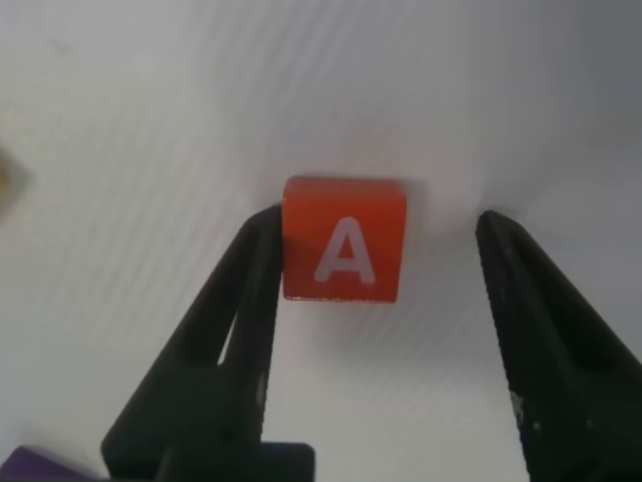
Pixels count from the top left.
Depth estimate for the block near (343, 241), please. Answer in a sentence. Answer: Looking through the camera, the block near (343, 241) is about 11.2 centimeters away.
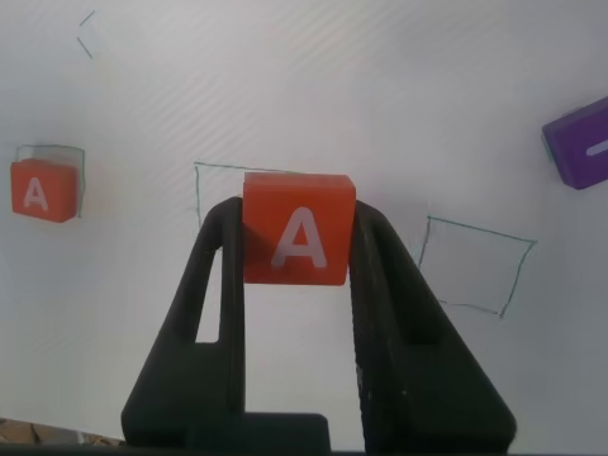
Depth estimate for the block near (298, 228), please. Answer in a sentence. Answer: Looking through the camera, the block near (298, 228) is about 11.3 centimeters away.
